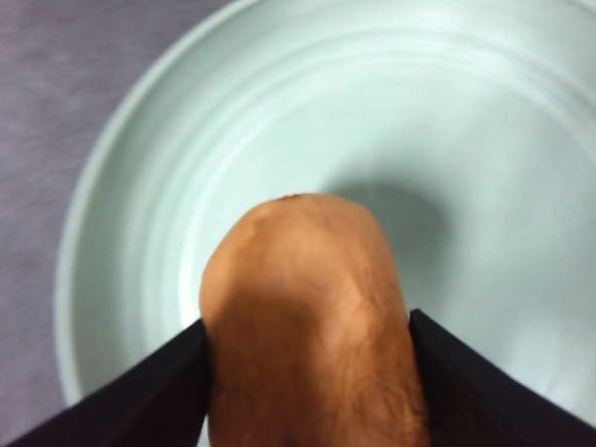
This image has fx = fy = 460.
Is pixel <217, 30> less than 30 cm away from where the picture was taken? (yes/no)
Yes.
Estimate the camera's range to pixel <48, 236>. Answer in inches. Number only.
7.3
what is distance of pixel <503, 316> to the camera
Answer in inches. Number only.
5.5
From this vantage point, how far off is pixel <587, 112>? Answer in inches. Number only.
5.2
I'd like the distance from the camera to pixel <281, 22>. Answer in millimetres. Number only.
147
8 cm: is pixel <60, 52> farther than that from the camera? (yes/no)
Yes.
